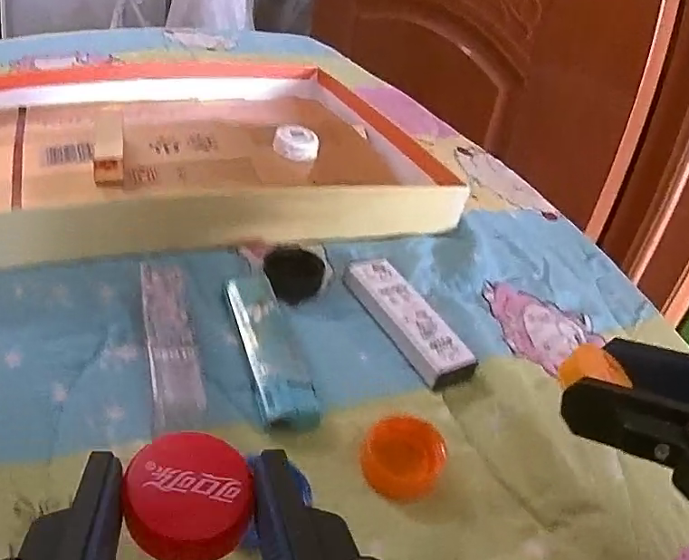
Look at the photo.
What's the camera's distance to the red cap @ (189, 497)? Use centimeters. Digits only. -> 10.5
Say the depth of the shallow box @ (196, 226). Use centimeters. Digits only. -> 26.5
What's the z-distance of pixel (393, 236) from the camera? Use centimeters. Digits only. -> 32.8
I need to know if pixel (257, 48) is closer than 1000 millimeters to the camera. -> Yes.
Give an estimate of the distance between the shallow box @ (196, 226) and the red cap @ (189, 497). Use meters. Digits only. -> 0.180
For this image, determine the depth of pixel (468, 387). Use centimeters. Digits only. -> 24.2
